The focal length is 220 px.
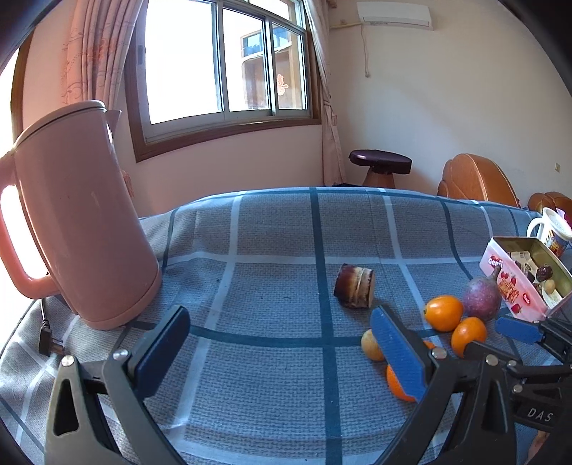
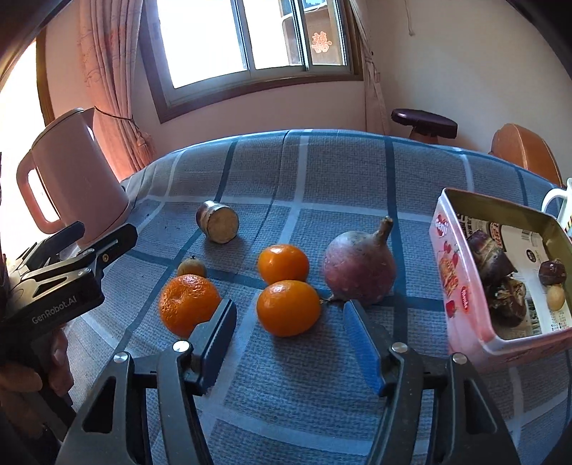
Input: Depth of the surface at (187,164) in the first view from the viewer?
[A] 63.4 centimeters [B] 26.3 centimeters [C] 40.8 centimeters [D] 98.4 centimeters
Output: [D] 98.4 centimeters
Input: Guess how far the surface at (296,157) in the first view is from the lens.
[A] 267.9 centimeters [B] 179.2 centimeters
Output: [B] 179.2 centimeters
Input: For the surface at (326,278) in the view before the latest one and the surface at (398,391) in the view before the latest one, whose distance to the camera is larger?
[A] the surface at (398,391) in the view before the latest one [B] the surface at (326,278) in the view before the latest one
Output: [B] the surface at (326,278) in the view before the latest one
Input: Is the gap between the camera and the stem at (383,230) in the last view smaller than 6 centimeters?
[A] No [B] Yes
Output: [A] No
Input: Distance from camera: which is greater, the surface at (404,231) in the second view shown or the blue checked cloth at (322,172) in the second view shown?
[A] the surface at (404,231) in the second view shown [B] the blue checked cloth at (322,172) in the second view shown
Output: [B] the blue checked cloth at (322,172) in the second view shown
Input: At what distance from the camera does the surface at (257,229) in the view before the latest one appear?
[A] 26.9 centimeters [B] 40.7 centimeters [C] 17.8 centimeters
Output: [A] 26.9 centimeters
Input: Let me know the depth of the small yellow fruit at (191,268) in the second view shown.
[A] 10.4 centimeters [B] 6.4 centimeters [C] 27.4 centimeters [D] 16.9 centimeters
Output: [D] 16.9 centimeters
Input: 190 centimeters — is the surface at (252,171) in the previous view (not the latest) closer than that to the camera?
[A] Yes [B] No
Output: [A] Yes
